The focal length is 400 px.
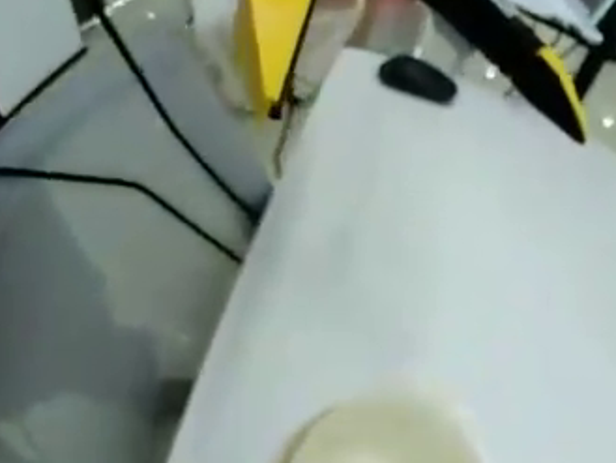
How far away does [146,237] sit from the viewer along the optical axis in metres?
0.244

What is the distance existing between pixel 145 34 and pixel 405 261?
0.250m

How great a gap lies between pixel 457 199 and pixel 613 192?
27.0 centimetres

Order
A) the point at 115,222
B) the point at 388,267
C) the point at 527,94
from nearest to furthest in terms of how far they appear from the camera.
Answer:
1. the point at 527,94
2. the point at 115,222
3. the point at 388,267

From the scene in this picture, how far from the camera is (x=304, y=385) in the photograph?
241 mm

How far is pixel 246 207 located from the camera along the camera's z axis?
0.324m

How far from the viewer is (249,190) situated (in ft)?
1.067

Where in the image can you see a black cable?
(130, 184)

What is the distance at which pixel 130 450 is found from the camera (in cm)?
22.0

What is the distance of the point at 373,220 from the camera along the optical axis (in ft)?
1.079

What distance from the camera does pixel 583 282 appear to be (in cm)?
31.6

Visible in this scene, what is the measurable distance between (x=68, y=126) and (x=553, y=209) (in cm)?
43.1

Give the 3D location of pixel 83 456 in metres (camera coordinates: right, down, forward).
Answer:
(-0.142, 0.135, 0.191)

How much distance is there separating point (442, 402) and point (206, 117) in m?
0.258

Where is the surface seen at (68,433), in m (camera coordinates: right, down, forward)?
(-0.146, 0.116, 0.186)

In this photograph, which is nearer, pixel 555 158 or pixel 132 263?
pixel 132 263

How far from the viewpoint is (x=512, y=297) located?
0.971 ft

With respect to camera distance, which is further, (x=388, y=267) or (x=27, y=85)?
(x=27, y=85)
